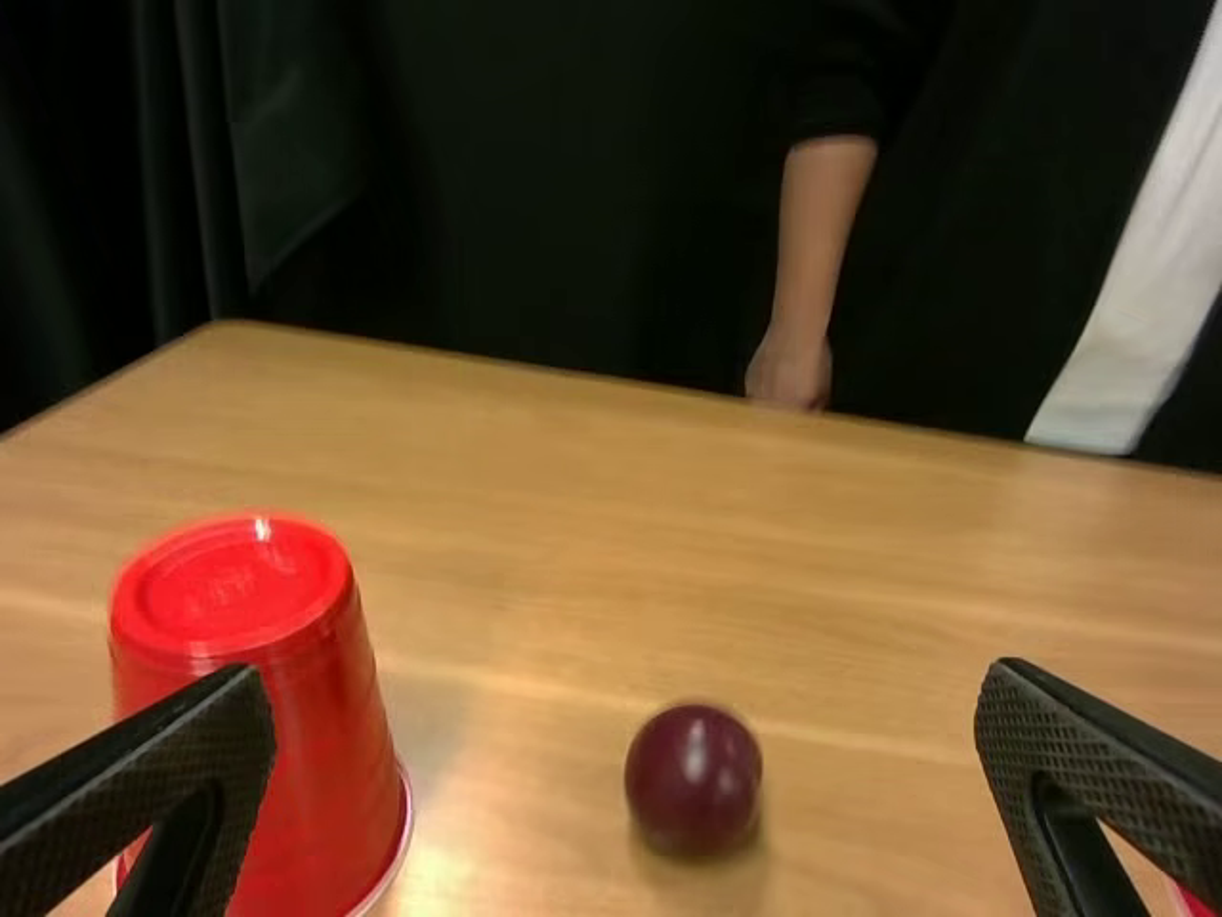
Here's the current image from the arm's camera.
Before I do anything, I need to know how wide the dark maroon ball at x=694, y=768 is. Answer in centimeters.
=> It measures about 4.8 cm.
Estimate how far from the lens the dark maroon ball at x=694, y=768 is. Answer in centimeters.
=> It's roughly 25.6 cm from the lens.
